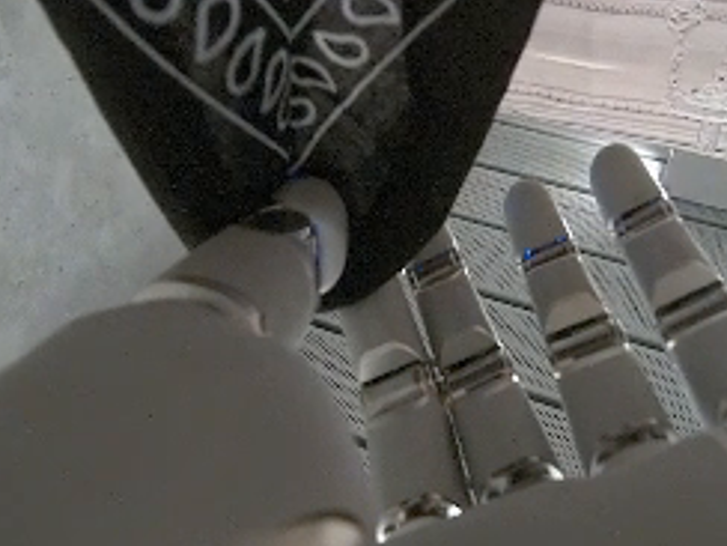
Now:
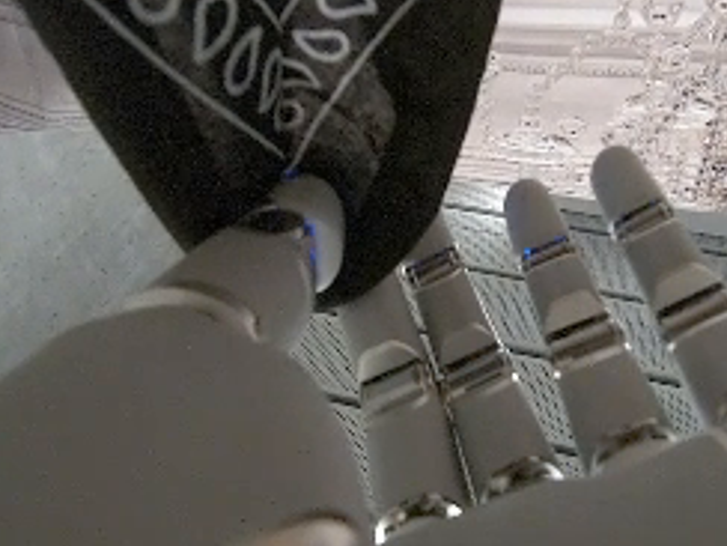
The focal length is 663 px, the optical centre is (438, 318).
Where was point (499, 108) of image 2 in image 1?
[692, 61]
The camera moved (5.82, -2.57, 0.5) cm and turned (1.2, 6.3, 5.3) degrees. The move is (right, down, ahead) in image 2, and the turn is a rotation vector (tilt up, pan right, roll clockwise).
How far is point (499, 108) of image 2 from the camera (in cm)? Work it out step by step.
Match in image 1: (692, 61)
Lens distortion: small, but non-square pixels can throw off triangulation
Depth by eye ≈ 41.5 cm
